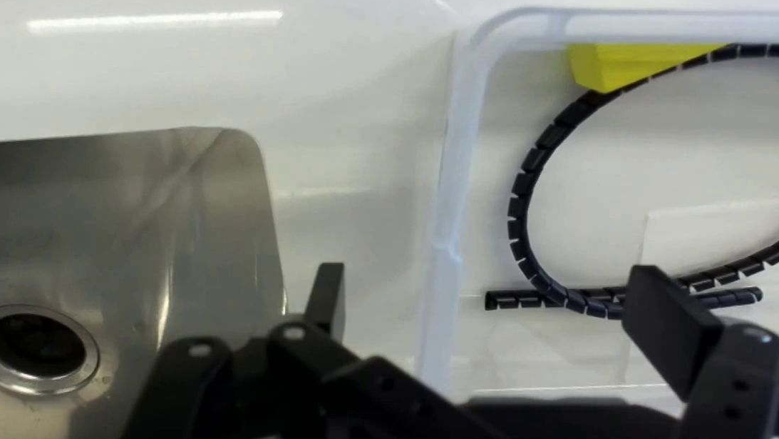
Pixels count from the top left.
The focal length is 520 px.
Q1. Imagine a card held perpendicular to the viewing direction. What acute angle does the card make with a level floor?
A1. Approximately 30°.

